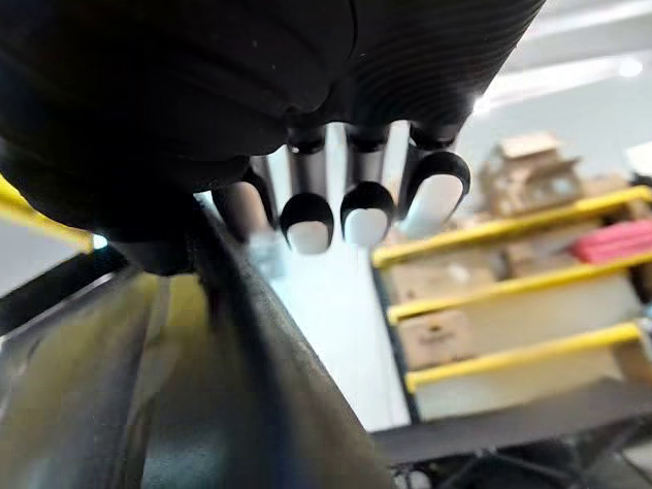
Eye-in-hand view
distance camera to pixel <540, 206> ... 1169 mm
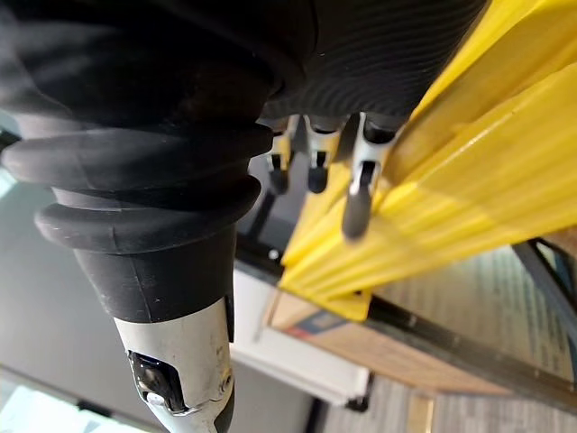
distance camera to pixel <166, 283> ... 70 mm
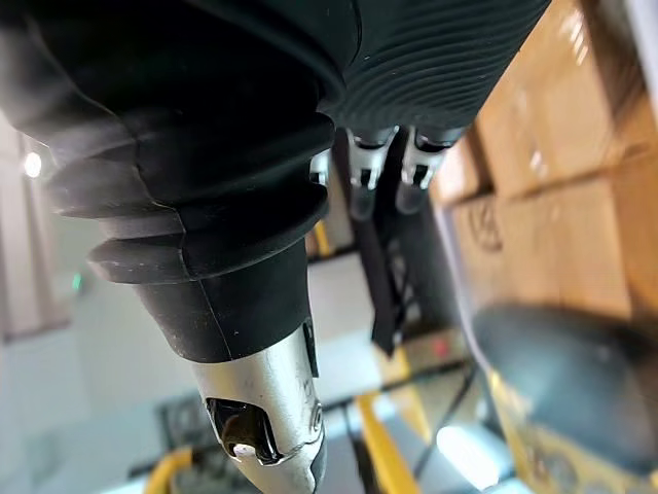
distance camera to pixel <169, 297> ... 65 mm
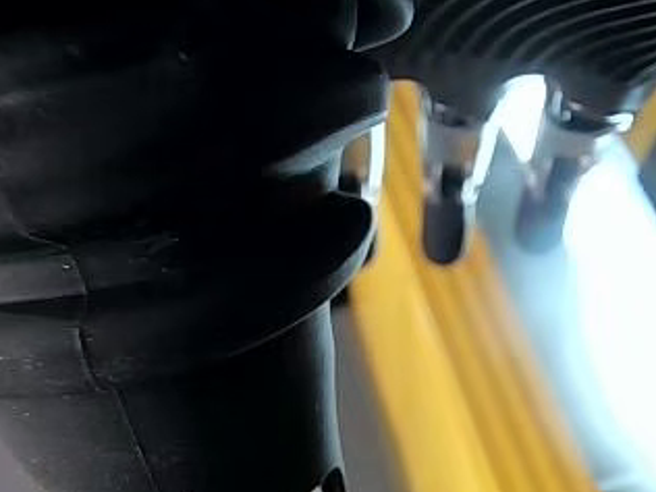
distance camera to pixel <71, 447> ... 68 mm
